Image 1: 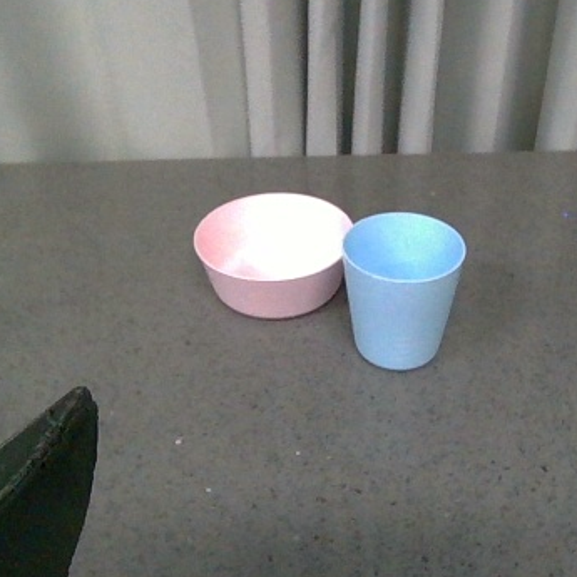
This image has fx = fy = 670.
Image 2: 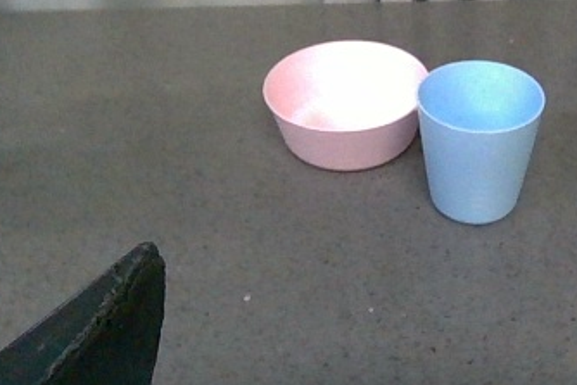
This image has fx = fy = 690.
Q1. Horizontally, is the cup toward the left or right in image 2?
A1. right

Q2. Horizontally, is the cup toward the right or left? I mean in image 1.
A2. right

